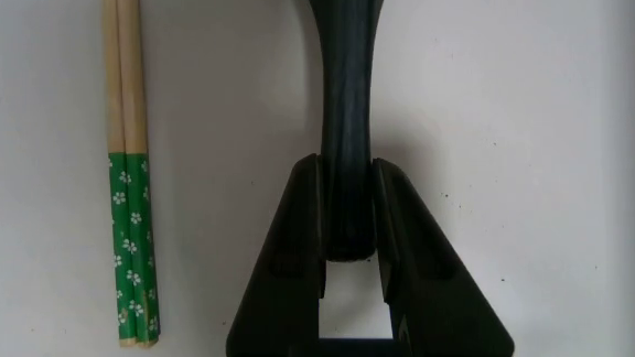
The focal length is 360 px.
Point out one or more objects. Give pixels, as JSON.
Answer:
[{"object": "black plastic spoon", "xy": [344, 80]}]

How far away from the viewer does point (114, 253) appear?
0.497 feet

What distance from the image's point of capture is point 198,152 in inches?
6.08

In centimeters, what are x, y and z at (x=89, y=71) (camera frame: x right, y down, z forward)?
(-9.6, -4.5, 15.2)

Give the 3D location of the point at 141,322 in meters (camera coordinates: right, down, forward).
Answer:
(-0.069, 0.056, 0.141)

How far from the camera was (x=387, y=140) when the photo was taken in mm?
149

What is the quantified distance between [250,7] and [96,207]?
4.19 inches

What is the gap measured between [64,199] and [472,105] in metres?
0.175

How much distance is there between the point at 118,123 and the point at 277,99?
2.57 inches

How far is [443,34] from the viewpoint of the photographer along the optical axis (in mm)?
147

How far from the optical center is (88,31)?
5.99 inches

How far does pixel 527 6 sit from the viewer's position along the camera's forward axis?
0.146 meters

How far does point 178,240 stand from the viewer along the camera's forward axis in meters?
0.153

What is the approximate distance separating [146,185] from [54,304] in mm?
63

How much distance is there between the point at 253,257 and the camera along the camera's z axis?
0.153 metres
